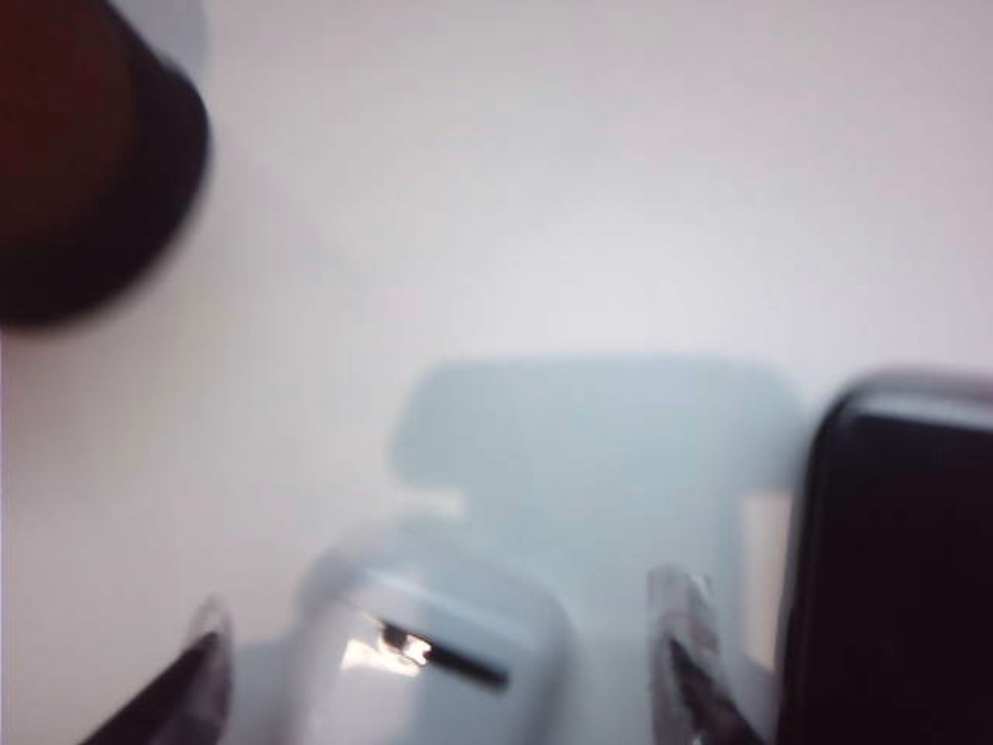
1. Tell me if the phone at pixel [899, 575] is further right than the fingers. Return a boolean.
true
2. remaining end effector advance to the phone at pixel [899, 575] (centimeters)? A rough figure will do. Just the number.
2
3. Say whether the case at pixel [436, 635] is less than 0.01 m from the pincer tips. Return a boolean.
false
